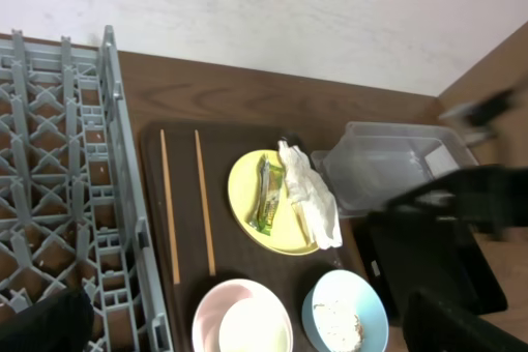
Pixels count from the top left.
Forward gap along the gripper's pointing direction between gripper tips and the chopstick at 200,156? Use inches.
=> 16.5 in
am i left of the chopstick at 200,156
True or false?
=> false
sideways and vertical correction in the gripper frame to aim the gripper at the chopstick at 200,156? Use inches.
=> left: 2.6 in / down: 4.6 in
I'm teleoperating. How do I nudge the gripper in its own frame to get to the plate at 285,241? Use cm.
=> right: 6.4 cm / down: 22.7 cm / forward: 35.1 cm
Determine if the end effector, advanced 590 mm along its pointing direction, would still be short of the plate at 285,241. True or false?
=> false
